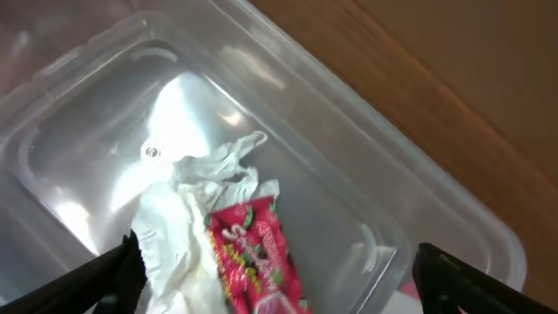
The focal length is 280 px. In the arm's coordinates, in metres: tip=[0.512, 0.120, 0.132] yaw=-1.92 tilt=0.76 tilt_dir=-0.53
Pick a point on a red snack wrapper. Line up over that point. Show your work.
Red snack wrapper: pixel (257, 254)
Spot straight below the gripper: (251, 250)
Error right in the image ~ 0.004 m
Error up in the image ~ -0.003 m
Image right, in the arm's axes = (cos(yaw), sin(yaw)) = (cos(-1.92), sin(-1.92)) = (-0.342, -0.940)
Image up, in the arm's axes = (-sin(yaw), cos(yaw)) = (0.940, -0.342)
Move = error right * image right + error up * image up = 0.004 * (-0.342, -0.940) + (-0.003) * (0.940, -0.342) = (-0.004, -0.003) m
New position = tip + move = (0.512, 0.120) + (-0.004, -0.003) = (0.508, 0.117) m
Length of the move = sqrt((-0.004)**2 + (-0.003)**2) = 0.005 m
Lined up already (within 0.02 m)? 0.005 < 0.02, so yes
